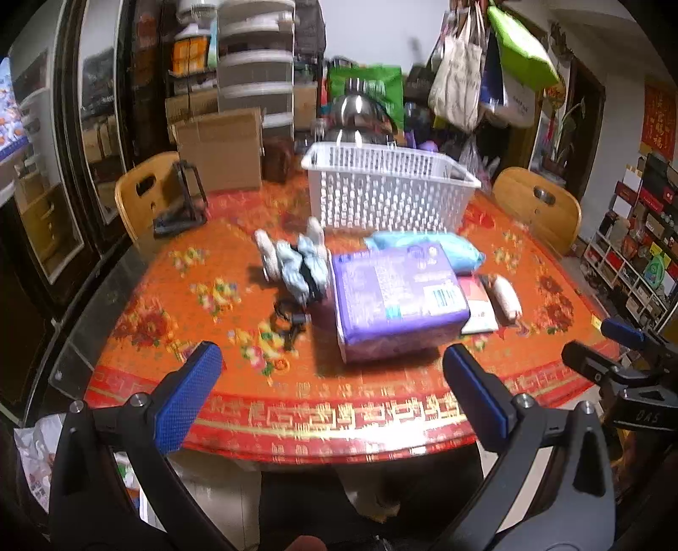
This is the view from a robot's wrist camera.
### Tell me how far it is between the spot at (441, 110) and the spot at (307, 458).
[1] 0.607 m
[2] 1.150 m
[3] 2.176 m
[2]

### Give the depth of the spot at (533, 136) relative to the camera.
[1] 0.826 m
[2] 0.449 m
[3] 2.797 m
[4] 1.520 m
[4]

### From this vantage point, how far off is the spot at (307, 458)?
[1] 0.178 m
[2] 0.115 m
[1]

### Estimate the real-world distance between the spot at (229, 429) and the spot at (223, 441).
0.014 m.

